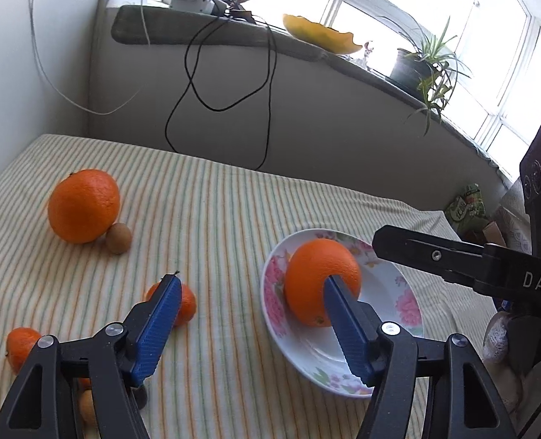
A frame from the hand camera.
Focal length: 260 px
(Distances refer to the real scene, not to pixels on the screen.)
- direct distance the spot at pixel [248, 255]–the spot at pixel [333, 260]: 9.2 centimetres
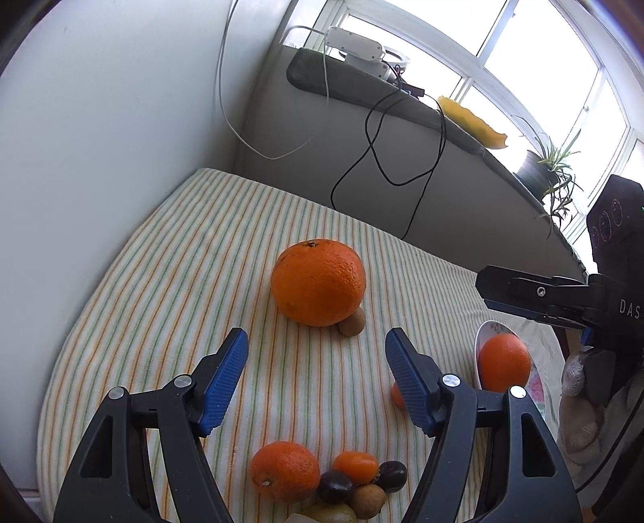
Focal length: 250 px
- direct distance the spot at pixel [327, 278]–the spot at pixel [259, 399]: 9.1 centimetres
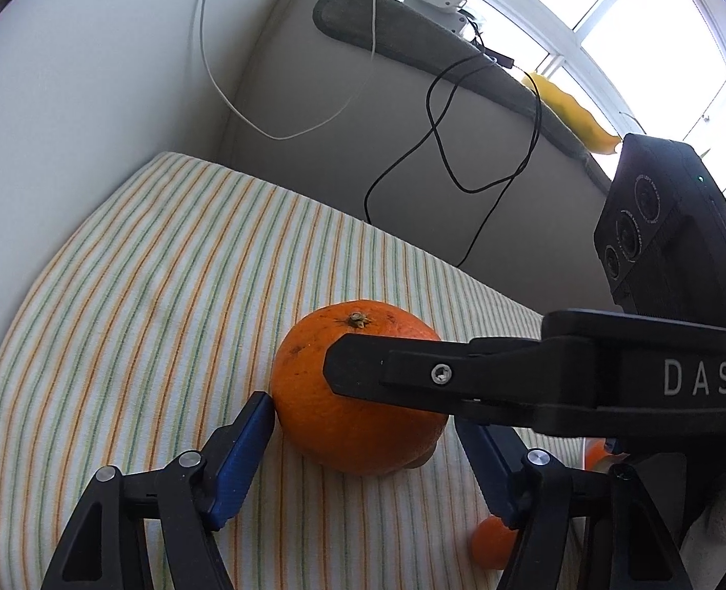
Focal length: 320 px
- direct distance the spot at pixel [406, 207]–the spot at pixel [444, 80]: 19.3 centimetres
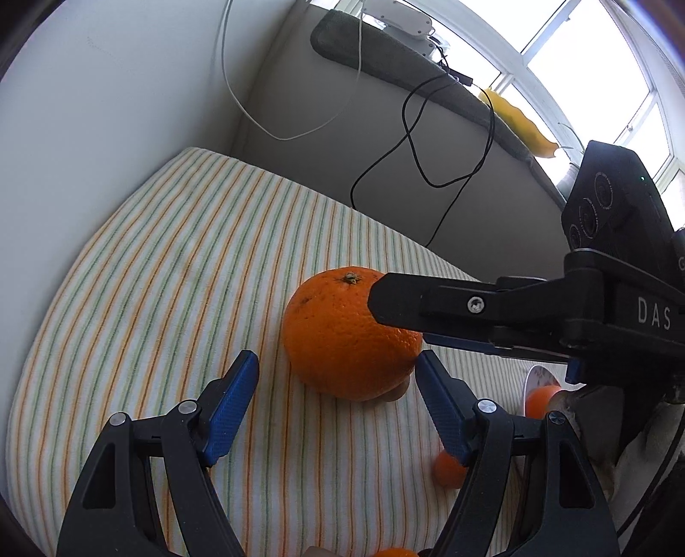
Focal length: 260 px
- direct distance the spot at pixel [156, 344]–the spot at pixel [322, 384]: 8.3 centimetres
